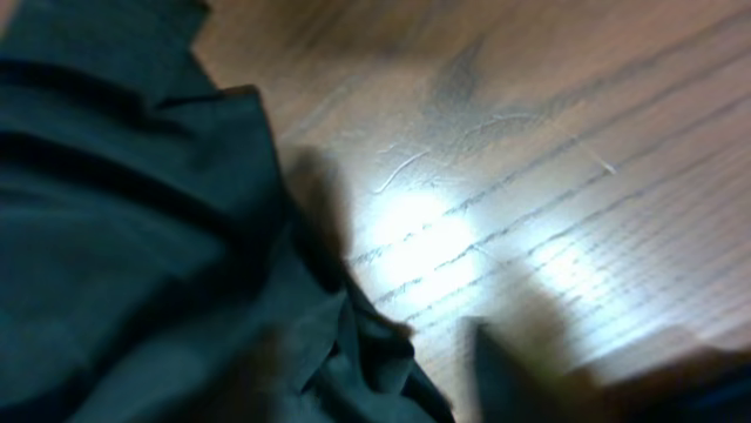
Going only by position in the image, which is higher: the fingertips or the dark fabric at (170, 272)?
the dark fabric at (170, 272)
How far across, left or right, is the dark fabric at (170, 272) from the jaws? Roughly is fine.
left 10 centimeters
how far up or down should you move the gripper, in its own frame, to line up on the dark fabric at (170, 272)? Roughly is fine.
down 4 centimeters
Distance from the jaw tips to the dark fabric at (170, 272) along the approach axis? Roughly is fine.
around 9 centimeters
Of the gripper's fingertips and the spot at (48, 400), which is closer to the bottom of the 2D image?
the spot at (48, 400)
